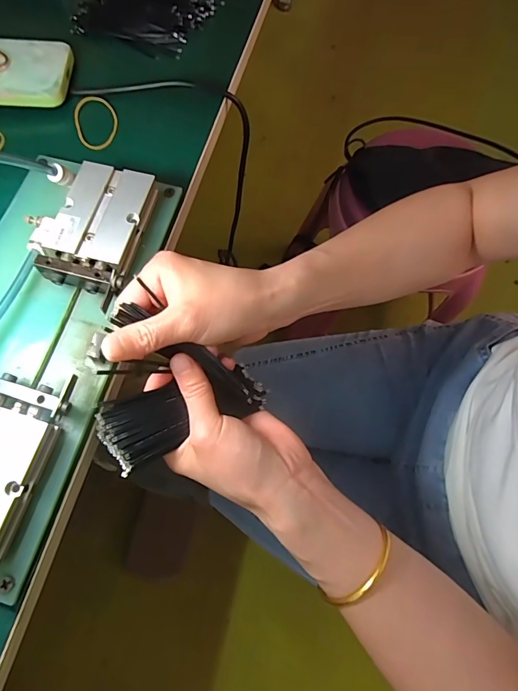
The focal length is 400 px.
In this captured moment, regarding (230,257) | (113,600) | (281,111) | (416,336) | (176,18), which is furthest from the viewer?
(281,111)

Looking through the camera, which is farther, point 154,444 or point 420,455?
point 420,455

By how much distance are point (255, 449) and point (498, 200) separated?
24.3 centimetres

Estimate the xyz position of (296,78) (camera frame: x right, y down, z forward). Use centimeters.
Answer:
(11.9, -92.1, 135.3)

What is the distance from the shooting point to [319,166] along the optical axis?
4.644 feet

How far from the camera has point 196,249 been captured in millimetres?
668

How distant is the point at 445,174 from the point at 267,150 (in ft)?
2.678

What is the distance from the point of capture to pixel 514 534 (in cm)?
30.3

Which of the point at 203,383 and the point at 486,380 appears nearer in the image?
the point at 203,383

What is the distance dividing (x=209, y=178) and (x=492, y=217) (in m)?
0.433

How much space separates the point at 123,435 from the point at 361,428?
1.119ft

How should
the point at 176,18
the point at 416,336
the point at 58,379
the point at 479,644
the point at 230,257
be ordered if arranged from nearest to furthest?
the point at 58,379 → the point at 479,644 → the point at 176,18 → the point at 416,336 → the point at 230,257

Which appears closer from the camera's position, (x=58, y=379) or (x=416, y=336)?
(x=58, y=379)

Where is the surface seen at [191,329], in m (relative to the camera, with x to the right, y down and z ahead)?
(-0.040, -0.010, 0.224)

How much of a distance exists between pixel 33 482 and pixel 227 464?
10.9 centimetres

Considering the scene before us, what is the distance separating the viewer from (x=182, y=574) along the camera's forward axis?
87.9 centimetres

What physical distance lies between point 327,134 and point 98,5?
48.16 inches

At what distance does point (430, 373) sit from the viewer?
0.458 meters

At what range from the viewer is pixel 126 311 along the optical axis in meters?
0.231

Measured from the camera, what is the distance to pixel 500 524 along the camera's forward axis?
318mm

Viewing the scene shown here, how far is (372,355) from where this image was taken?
484 mm

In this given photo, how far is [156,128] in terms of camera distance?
32.3 cm

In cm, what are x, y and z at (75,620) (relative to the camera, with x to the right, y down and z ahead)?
(-37.2, 54.6, 78.5)
